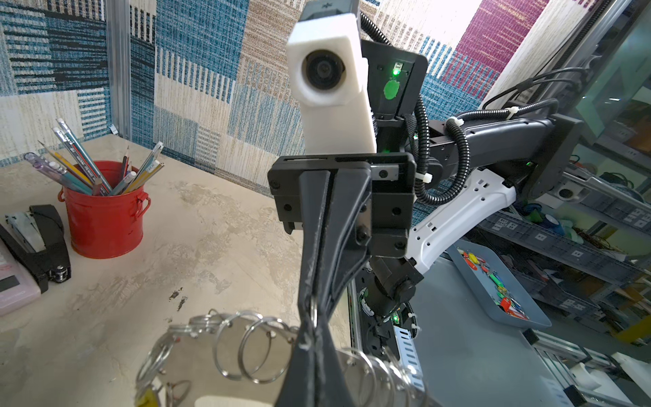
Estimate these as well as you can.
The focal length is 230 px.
[request] Tell me if point [44, 103] is farther away than point [291, 64].
[reply] yep
[request] Compared with point [320, 223], is point [195, 134] closer to the camera?
[reply] nope
[request] I'd like the distance from the camera to point [180, 126]. Reply in plain English.
[reply] Close to 67.4cm.
[request] How long would a straight line from point [44, 103] to point [180, 126] be? Reply in plain English.
[reply] About 26.4cm.
